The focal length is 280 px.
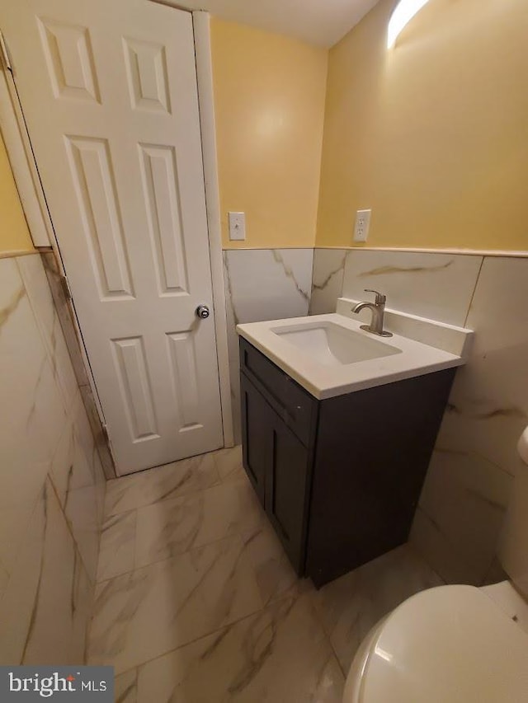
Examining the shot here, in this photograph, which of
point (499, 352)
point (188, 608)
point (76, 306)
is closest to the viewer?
point (499, 352)

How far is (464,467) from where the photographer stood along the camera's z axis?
0.91 metres

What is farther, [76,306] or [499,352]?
[76,306]

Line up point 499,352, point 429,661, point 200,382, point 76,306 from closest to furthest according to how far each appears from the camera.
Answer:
point 429,661
point 499,352
point 76,306
point 200,382

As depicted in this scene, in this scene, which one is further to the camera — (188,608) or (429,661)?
(188,608)

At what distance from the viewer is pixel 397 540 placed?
1.13 metres

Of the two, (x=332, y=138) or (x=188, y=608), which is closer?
(x=188, y=608)

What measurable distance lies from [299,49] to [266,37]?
15 cm

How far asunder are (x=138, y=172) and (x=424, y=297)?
1194mm

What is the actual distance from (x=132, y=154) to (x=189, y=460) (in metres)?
1.51

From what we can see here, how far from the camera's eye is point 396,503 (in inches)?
39.9

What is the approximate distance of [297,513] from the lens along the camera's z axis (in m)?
0.90

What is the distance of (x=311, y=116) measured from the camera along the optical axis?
1.28 meters

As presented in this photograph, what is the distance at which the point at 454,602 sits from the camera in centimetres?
60

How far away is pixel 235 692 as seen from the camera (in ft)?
2.59

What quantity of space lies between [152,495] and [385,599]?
1099mm

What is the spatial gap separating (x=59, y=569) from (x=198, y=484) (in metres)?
0.76

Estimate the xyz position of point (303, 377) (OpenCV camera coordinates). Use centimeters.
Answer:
(10, 7, 72)

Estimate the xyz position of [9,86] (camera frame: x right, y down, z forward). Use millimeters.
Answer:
(-827, -864, 895)

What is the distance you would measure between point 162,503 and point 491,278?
1.60m

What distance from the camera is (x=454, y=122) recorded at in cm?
81

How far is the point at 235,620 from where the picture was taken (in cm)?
93

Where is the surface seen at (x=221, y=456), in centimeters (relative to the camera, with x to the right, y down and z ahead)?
(-25, 63, 165)
